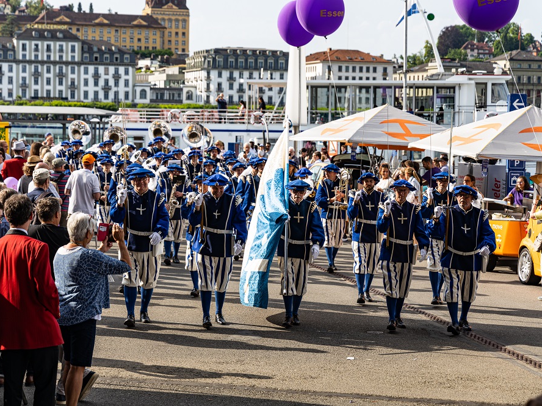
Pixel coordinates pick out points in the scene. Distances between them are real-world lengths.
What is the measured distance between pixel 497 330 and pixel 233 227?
334cm

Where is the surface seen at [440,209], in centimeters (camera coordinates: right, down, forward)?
(202, 8, 995)

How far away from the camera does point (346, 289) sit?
12510 millimetres

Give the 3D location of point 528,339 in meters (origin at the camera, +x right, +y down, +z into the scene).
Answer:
(2.89, 1.54, 9.38)

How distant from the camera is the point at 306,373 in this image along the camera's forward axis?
7694mm

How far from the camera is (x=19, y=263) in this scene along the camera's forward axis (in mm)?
5421

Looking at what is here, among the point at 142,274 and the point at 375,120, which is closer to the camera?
the point at 142,274

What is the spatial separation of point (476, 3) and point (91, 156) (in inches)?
229

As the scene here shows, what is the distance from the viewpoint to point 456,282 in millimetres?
9736

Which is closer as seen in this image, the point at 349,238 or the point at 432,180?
the point at 432,180

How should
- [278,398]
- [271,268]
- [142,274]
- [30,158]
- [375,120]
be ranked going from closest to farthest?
[278,398]
[142,274]
[30,158]
[271,268]
[375,120]

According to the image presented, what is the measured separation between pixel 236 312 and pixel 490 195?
34.8 ft

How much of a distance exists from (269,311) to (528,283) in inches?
188

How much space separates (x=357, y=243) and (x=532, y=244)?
10.4 feet

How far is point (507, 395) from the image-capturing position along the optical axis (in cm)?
716

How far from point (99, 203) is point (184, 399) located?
791 cm

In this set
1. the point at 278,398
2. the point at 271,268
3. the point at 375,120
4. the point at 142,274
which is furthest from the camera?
the point at 375,120

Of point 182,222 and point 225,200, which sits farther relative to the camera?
point 182,222

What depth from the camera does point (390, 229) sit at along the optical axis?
10074 mm

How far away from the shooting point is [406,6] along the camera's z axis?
27.9 metres

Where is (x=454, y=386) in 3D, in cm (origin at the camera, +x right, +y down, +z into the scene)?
(162, 162, 740)

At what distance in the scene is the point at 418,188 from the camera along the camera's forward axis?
1405 cm

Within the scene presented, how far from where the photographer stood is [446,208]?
10.0 m
